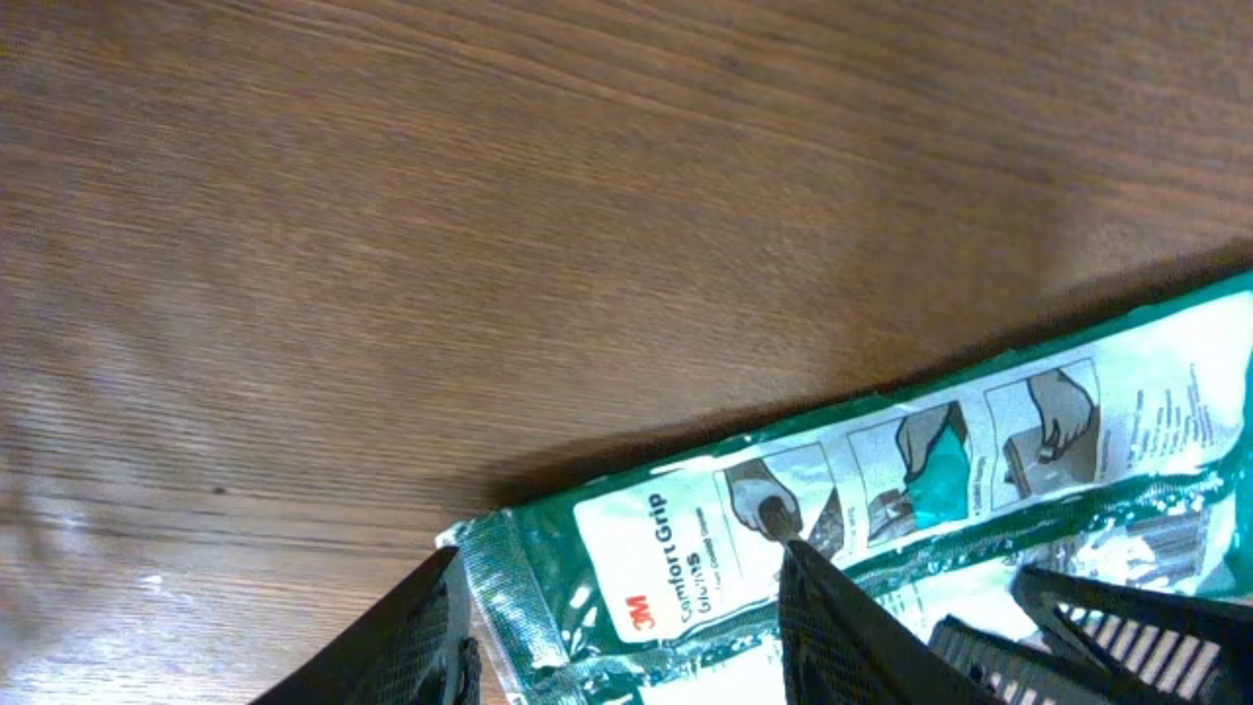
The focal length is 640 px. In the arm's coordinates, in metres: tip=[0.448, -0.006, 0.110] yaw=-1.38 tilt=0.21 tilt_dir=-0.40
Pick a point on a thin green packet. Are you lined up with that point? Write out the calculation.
Thin green packet: at (1060, 461)
Where the gripper would land: (583, 353)
Error right in the picture ≈ 0.170 m
Error up in the picture ≈ -0.040 m
Picture right, in the arm's axes = (cos(yaw), sin(yaw)) = (cos(-1.38), sin(-1.38)) = (0.190, -0.982)
Picture up, in the arm's axes = (-sin(yaw), cos(yaw)) = (0.982, 0.190)
Move = error right · picture right + error up · picture up = 0.170 · (0.190, -0.982) + (-0.040) · (0.982, 0.190) = (-0.007, -0.175) m
Goal = tip + move = (0.448, -0.006) + (-0.007, -0.175) = (0.441, -0.181) m
Distance to move = √((-0.007)² + (-0.175)²) = 0.175 m
Lined up (within 0.02 m)? 0.175 ≥ 0.02, so no
